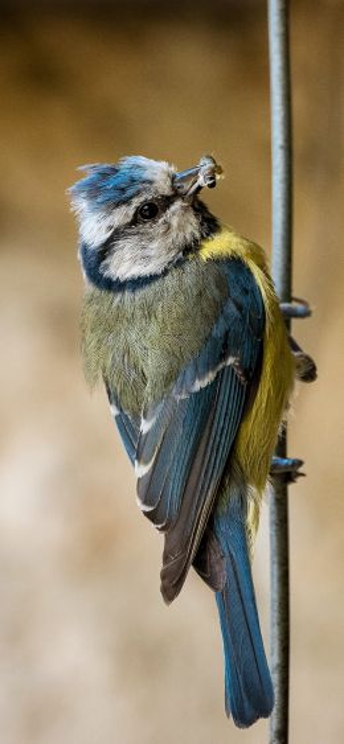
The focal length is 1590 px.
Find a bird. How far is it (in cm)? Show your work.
Location: (188, 381)
Opposite edges: (144, 159), (256, 718)
Apparent size = sqrt((256 - 144)**2 + (718 - 159)**2) = 570 px
Physical size ~ 11.2 cm
Depth = focal length * physical size / apparent size = 1590 * 11.2 / 570 = 31.2 cm
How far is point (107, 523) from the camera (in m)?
0.40
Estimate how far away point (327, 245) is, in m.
0.41
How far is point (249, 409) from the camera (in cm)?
31.3
